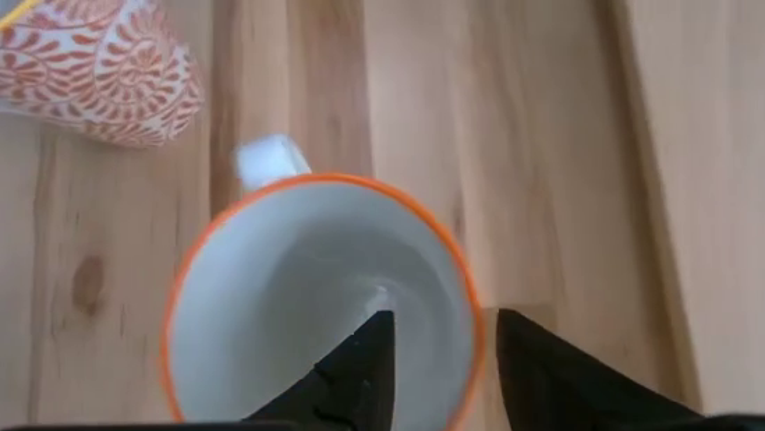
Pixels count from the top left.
Q1. Given that the handle located at <269, 158> won't move, must the leaf-patterned mug located at <81, 63> go left or right to reach it?
A1. right

Q2. Ignoring horizontal offset, is the handle located at <269, 158> down or up from the leaf-patterned mug located at <81, 63> in the frame?
A2. down

